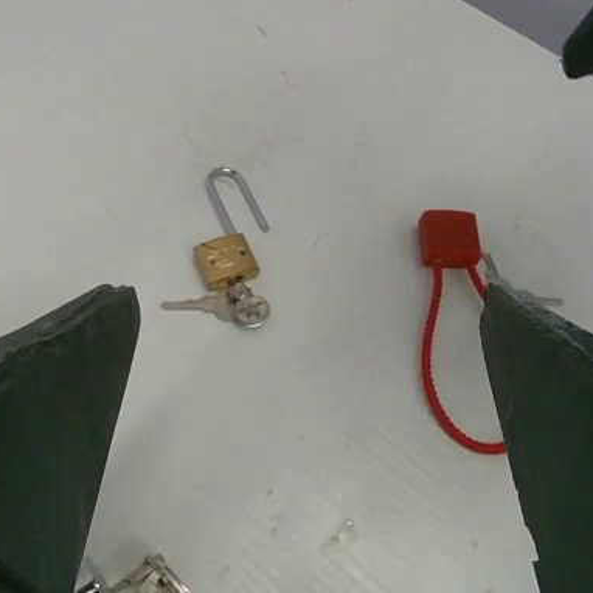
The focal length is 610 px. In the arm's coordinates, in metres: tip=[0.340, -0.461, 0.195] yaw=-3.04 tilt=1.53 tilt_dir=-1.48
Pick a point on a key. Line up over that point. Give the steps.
Key: at (216, 305)
Spot straight below the gripper: (251, 482)
Offset right in the image: about -0.025 m
Offset up in the image: about 0.091 m
Image right, in the arm's axes = (cos(yaw), sin(yaw)) = (cos(-3.04), sin(-3.04)) = (-0.995, -0.101)
Image up, in the arm's axes = (-sin(yaw), cos(yaw)) = (0.101, -0.995)
Move = offset right * image right + offset up * image up = -0.025 * (-0.995, -0.101) + 0.091 * (0.101, -0.995) = (0.034, -0.088) m
Goal = tip + move = (0.340, -0.461) + (0.034, -0.088) = (0.374, -0.549) m
Length of the move = sqrt(0.034^2 + (-0.088)^2) = 0.094 m
Already lined up (within 0.02 m)? 0.094 >= 0.02, so no
